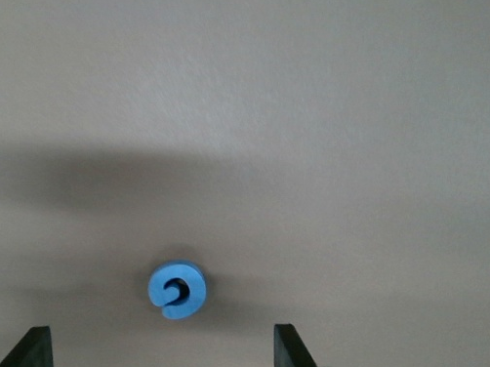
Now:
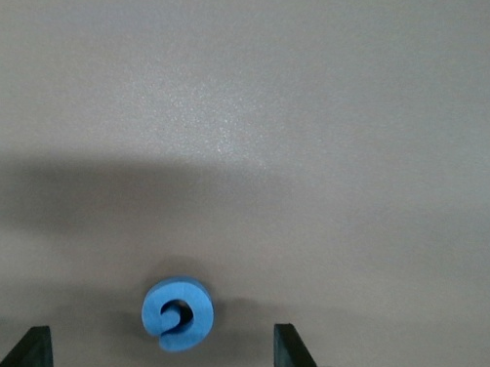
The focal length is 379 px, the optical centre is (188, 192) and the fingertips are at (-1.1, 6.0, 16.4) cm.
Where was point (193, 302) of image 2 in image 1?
[190, 281]
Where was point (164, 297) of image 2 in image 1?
[166, 276]
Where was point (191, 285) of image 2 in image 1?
[189, 267]
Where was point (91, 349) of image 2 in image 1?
[107, 315]
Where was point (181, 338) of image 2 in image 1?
[180, 308]
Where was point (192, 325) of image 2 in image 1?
[189, 299]
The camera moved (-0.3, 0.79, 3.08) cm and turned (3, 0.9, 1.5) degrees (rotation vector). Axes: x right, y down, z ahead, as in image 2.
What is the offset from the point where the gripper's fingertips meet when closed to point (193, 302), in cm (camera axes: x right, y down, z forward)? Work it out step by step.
Match in image 1: (190, 281)
Lens distortion: small
With the camera's turn undone = (190, 281) rotated by (-3, -0.9, -1.5) degrees = (187, 302)
Disparity in x = 187 − 193 = -6 px, too small to triangulate
Depth by eye ≈ 16.4 cm
Right of the camera = (x − centre x) × depth ÷ focal length = (193 − 188) × 16.4 ÷ 379 = 0.2 cm
Down from the camera = (y − centre y) × depth ÷ focal length = (302 − 192) × 16.4 ÷ 379 = 4.8 cm
Offset = (right, down, depth) − fingertips = (0.2, 4.8, 16.4) − (-1.1, 6.0, 16.4) = (1.3, -1.2, 0.0) cm
Between the fingers? maybe
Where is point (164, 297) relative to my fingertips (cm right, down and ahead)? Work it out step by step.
Match in image 1: (166, 276)
Lens distortion: small
With the camera's turn undone = (166, 276) rotated by (-3, -0.9, -1.5) degrees = (162, 298)
Disparity in x = 162 − 164 = -2 px, too small to triangulate
Depth by eye ≈ 16.5 cm
Right of the camera = (x − centre x) × depth ÷ focal length = (164 − 188) × 16.5 ÷ 379 = -1.0 cm
Down from the camera = (y − centre y) × depth ÷ focal length = (297 − 192) × 16.5 ÷ 379 = 4.6 cm
Offset = (right, down, depth) − fingertips = (-1.0, 4.6, 16.5) − (-1.1, 6.0, 16.4) = (0.1, -1.4, 0.1) cm
Between the fingers? maybe
